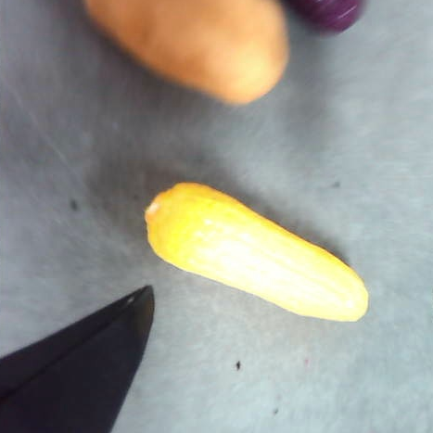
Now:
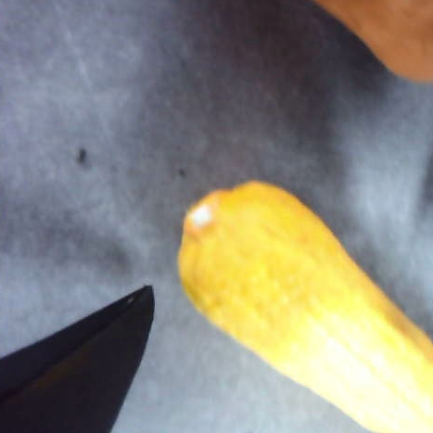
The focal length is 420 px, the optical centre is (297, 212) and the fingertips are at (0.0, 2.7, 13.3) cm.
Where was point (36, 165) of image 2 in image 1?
[48, 217]
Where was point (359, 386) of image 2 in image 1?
[279, 276]
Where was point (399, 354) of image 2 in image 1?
[297, 252]
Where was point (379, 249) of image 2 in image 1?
[277, 208]
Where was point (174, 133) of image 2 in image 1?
[124, 175]
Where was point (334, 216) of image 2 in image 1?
[240, 195]
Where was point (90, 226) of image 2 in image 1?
[89, 245]
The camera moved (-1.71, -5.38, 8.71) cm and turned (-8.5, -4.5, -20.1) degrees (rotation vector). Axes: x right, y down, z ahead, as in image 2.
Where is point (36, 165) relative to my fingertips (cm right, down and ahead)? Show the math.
Same point in image 1: (48, 217)
Lens distortion: small
Without the rotation = (48, 217) rotated by (8.5, 4.5, 20.1) degrees = (109, 77)
Shift in y = 77 - 165 = -88 px
Pixels from centre = 77 - 212 = -135 px
Depth = (focal length * move down - pixels from centre * move ahead) / shift = (420 * (-5.38) - (-135) * 8.71) / (-88) = (-2259.6 - (-1175.85)) / (-88) = -1083.75 / (-88) = 12.3 cm
Right of the camera = (x - centre x) * depth / focal length = (36 - 297) * 12.3 / 420 = -7.6 cm
Down from the camera = (y - centre y) * depth / focal length = (165 - 212) * 12.3 / 420 = -1.4 cm
From the fingertips = (right, down, depth) - fingertips = (-7.6, -1.4, 12.3) - (0.0, 2.7, 13.3) = (-7.6, -4.1, -1.0) cm
Would closing now pinch that exact spot? no
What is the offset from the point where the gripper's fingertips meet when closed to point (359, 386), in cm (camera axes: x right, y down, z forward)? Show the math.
Same point in image 1: (279, 276)
Lens distortion: small
Without the rotation = (279, 276) rotated by (8.5, 4.5, 20.1) degrees = (302, 210)
Shift in y = 210 - 386 = -176 px
Pixels from centre = 210 - 212 = -2 px
Depth = (focal length * move down - pixels from centre * move ahead) / shift = (420 * (-5.38) - (-2) * 8.71) / (-176) = (-2259.6 - (-17.42)) / (-176) = -2242.18 / (-176) = 12.7 cm
Right of the camera = (x - centre x) * depth / focal length = (359 - 297) * 12.7 / 420 = 1.9 cm
Down from the camera = (y - centre y) * depth / focal length = (386 - 212) * 12.7 / 420 = 5.3 cm
From the fingertips = (right, down, depth) - fingertips = (1.9, 5.3, 12.7) - (0.0, 2.7, 13.3) = (1.9, 2.6, -0.6) cm
Would closing now pinch that exact spot? no
